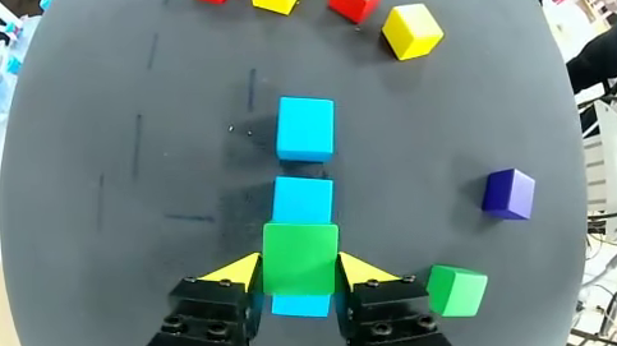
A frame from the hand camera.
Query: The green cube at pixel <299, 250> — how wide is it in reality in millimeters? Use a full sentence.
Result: For the green cube at pixel <299, 250>, the width is 28 millimeters.
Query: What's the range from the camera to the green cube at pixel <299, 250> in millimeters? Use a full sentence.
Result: The distance from the camera to the green cube at pixel <299, 250> is 97 millimeters.
